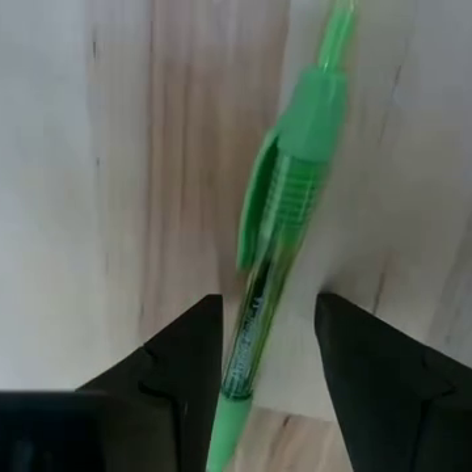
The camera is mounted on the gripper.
Prompt: What depth does the camera see the green pen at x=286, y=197 at? Round it.
Response: About 9cm from the camera.

Prompt: To center the green pen on the gripper's axis, what sideways and vertical motion is required? Round it.
Response: 0cm to the right and 3cm up in the tool frame.

